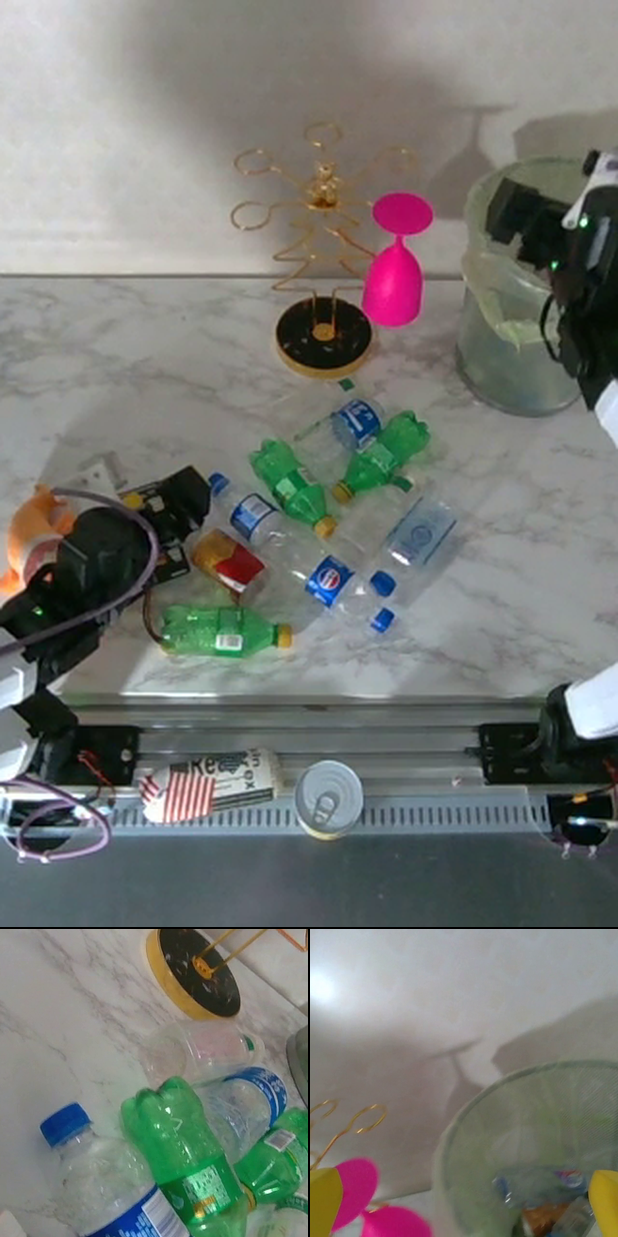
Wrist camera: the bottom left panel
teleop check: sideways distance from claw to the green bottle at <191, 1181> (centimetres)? My estimate is 3.7 centimetres to the right.
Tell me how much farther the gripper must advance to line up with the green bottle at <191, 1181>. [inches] Approx. 4.3 inches.
